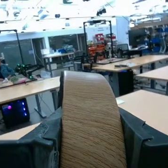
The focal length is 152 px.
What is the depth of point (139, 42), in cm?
426.6
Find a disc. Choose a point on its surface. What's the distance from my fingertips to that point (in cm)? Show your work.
Where the fingertips would meet: pixel (90, 111), depth ≈ 11.0 cm
Disc: pixel (89, 116), depth ≈ 8.9 cm
Forward = object depth − fingertip depth = 8.9 − 11.0 = -2.1 cm
Right of the fingertips ≈ -0.2 cm
Down from the fingertips ≈ 0.0 cm
Distance = √(forward² + right² + down²) = √((-2.1)² + (-0.2)² + 0.0²) = 2.1 cm
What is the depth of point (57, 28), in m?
5.239
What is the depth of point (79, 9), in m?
5.099
